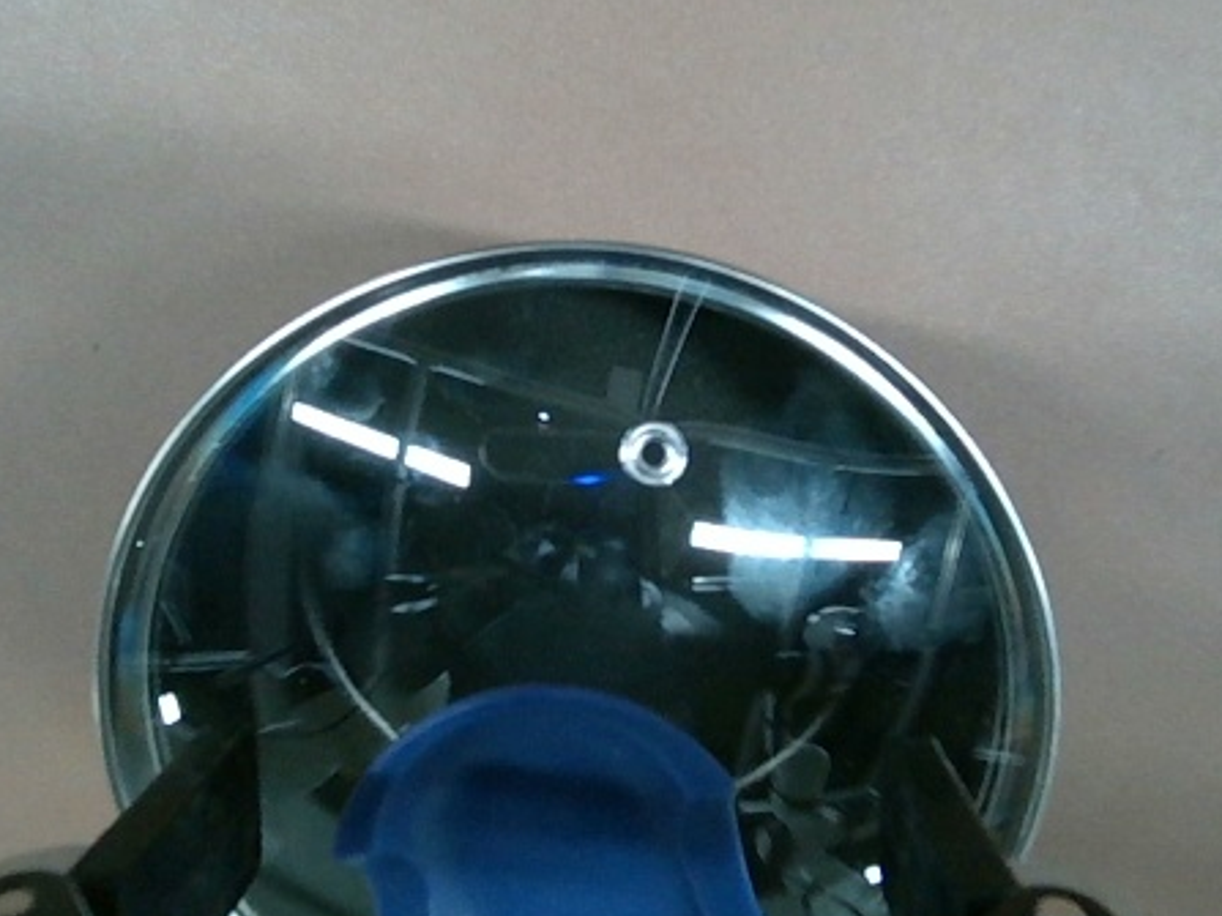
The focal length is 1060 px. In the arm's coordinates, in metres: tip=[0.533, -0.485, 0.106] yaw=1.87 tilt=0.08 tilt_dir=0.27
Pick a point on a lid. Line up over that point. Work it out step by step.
Lid: at (619, 471)
Where the gripper would land: (570, 795)
Offset right in the picture ≈ 0.007 m
Offset up in the picture ≈ 0.034 m
Picture right, in the arm's axes = (cos(yaw), sin(yaw)) = (cos(1.87), sin(1.87)) = (-0.295, 0.956)
Picture up, in the arm's axes = (-sin(yaw), cos(yaw)) = (-0.956, -0.295)
Move = offset right · picture right + offset up · picture up = 0.007 · (-0.295, 0.956) + 0.034 · (-0.956, -0.295) = (-0.035, -0.003) m
Goal = tip + move = (0.533, -0.485) + (-0.035, -0.003) = (0.498, -0.488) m
Length of the move = √((-0.035)² + (-0.003)²) = 0.035 m
Lined up before the move (within 0.02 m)? 0.035 ≥ 0.02, so no
